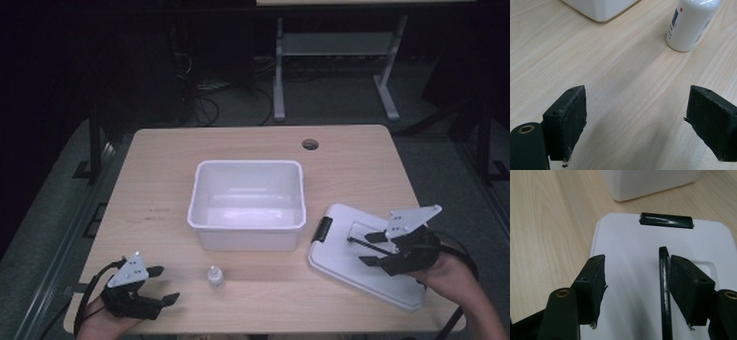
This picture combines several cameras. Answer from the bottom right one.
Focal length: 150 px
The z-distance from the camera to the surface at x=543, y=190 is 0.241 metres.
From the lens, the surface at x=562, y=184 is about 0.248 metres away.
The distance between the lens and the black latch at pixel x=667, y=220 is 0.199 metres.
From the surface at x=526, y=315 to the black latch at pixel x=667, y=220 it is 0.202 metres.
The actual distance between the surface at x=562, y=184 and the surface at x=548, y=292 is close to 0.174 metres.
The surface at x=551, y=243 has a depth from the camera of 0.207 metres.
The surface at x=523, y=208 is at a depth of 0.225 metres.
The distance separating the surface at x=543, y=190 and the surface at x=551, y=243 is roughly 0.097 metres.
